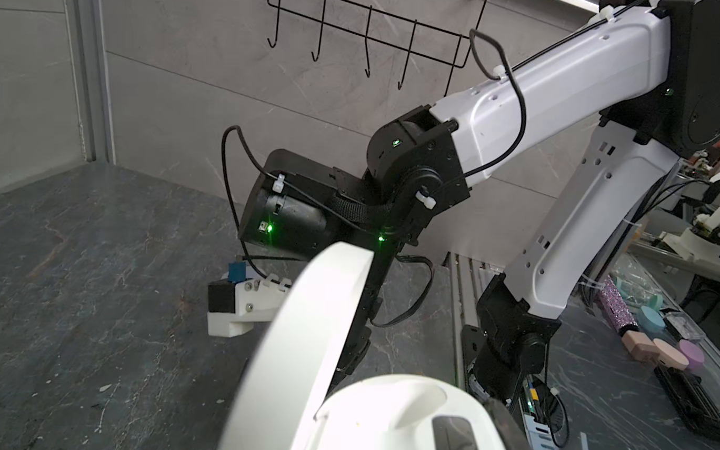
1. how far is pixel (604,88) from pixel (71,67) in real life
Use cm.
83.1 cm
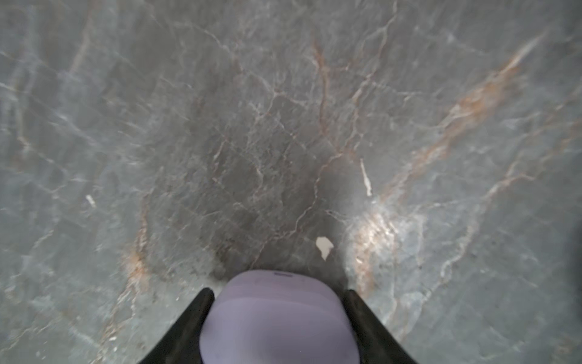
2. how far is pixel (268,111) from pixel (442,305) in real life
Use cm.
11.5 cm
